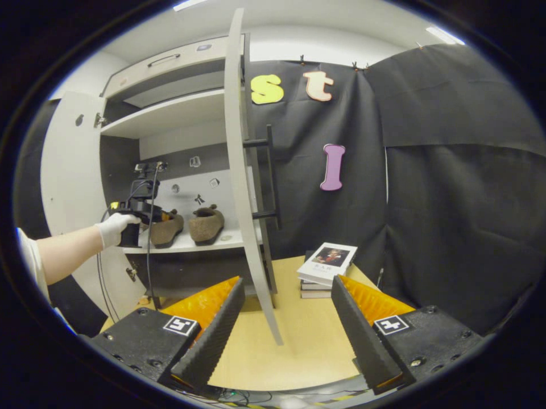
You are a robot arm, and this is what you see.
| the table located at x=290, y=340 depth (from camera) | 15.5 inches |
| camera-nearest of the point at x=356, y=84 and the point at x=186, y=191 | the point at x=186, y=191 |
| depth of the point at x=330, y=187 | 39.4 inches |
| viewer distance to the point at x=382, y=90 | 29.4 inches |
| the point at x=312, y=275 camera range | 24.5 inches |
